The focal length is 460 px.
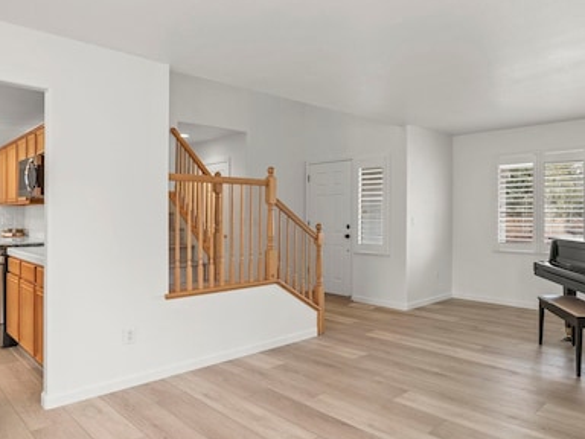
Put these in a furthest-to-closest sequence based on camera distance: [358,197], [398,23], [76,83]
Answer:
[358,197], [76,83], [398,23]

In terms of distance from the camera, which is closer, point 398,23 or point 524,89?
point 398,23

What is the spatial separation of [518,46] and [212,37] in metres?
2.13

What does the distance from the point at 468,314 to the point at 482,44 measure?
3542 mm

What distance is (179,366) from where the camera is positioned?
3781mm

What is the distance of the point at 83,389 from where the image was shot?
3314 millimetres

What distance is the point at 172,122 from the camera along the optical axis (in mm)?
5904

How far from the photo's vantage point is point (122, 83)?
3504mm

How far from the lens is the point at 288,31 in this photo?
3.00 m

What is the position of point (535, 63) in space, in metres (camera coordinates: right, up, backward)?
(1.91, 1.22, -3.37)

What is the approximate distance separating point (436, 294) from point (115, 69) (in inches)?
194

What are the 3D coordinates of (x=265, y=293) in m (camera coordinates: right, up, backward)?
(-0.23, -0.70, -4.41)

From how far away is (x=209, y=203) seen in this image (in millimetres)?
4200

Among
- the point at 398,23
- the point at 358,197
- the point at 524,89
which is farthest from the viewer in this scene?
the point at 358,197

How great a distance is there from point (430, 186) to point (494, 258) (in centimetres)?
134

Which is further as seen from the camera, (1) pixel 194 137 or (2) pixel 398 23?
(1) pixel 194 137

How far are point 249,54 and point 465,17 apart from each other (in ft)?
5.17

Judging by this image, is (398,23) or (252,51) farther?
(252,51)

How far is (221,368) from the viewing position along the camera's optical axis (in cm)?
387

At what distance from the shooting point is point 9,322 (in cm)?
452

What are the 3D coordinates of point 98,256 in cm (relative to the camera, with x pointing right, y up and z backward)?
(-135, -26, -340)

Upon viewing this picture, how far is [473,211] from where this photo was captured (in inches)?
249

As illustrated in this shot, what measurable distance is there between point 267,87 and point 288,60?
79 cm
